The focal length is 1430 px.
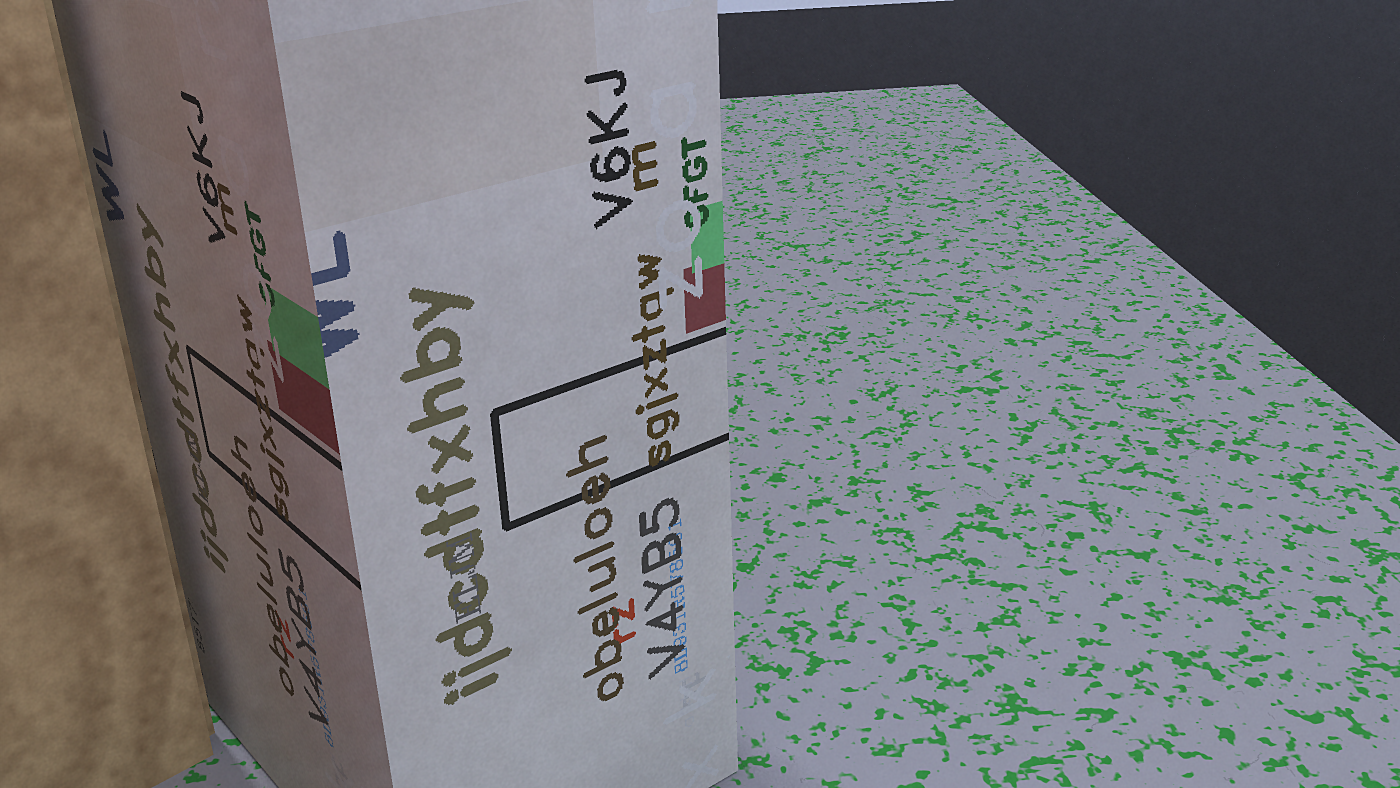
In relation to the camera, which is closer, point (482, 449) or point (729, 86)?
point (482, 449)

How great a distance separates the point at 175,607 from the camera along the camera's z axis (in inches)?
10.25

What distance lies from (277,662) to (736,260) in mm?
299

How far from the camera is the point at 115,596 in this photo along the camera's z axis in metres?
0.251

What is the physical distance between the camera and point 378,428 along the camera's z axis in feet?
0.628

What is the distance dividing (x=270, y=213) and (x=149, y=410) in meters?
0.090

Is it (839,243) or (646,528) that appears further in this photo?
(839,243)

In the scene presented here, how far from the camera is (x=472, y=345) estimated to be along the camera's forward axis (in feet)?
0.646

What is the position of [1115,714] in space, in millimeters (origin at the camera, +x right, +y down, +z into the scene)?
(80, 62, 278)

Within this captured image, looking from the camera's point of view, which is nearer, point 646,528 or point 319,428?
point 319,428

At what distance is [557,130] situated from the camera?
0.639 ft

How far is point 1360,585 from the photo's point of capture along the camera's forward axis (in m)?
0.315

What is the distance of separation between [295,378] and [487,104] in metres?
0.045

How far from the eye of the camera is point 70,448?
0.237m

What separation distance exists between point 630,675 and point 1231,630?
0.454ft

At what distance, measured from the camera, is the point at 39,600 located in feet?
0.791

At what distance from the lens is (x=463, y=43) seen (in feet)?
0.595

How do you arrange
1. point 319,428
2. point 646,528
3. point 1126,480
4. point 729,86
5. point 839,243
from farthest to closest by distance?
point 729,86, point 839,243, point 1126,480, point 646,528, point 319,428

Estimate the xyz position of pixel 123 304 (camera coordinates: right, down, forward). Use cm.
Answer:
(-10.0, -1.6, 24.9)

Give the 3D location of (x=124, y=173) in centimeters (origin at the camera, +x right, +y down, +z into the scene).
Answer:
(-9.1, -3.5, 22.6)

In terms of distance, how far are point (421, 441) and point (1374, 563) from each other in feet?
0.754

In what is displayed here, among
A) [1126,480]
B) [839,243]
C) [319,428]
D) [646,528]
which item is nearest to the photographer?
[319,428]

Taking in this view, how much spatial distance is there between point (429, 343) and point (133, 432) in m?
0.081
